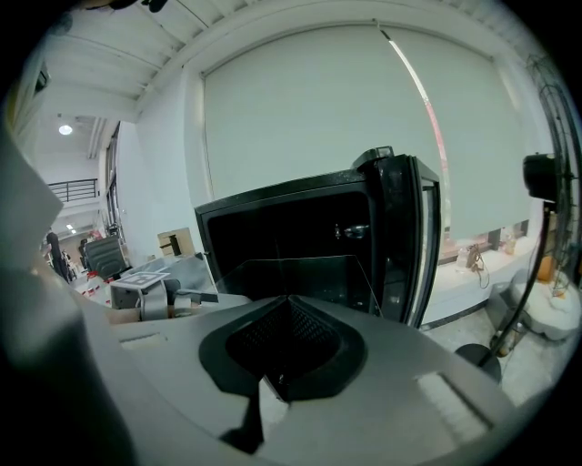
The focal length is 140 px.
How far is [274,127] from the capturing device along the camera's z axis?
2.451 feet

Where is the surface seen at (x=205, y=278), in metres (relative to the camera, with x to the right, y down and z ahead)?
(-0.604, 0.340, 0.863)

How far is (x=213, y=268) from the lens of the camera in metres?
0.29

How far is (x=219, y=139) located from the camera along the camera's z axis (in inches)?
34.35

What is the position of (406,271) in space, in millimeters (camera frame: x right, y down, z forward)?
(139, 49, 132)

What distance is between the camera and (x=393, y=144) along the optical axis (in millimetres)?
591

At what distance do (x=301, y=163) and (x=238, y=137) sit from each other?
0.51 meters

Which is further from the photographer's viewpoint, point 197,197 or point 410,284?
point 197,197

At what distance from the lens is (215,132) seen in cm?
87.1

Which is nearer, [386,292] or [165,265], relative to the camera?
[386,292]

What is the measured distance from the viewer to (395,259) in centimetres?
14.2

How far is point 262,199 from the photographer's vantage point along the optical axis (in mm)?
217

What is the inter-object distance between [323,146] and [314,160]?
0.328ft

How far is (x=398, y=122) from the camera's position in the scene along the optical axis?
0.54 m

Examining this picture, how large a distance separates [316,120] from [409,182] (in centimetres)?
81.7

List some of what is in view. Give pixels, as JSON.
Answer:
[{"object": "glass shelf", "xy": [305, 272]}]

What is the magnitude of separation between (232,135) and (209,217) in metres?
0.92

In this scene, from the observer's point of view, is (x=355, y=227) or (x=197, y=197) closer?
(x=355, y=227)
